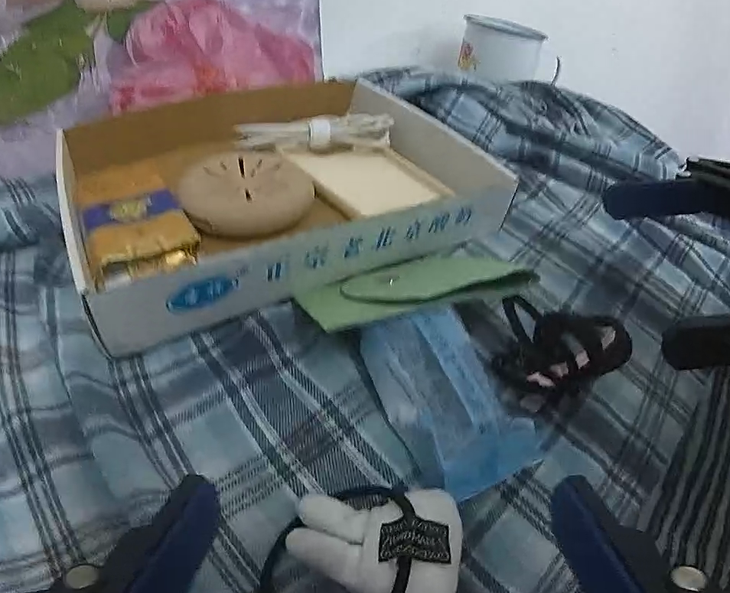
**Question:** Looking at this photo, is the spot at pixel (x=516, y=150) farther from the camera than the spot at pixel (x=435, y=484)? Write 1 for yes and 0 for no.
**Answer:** 1

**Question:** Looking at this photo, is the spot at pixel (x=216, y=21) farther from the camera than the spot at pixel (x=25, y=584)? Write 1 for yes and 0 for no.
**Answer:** 1

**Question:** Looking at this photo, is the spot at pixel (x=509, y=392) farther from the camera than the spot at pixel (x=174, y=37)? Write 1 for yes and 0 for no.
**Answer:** 0

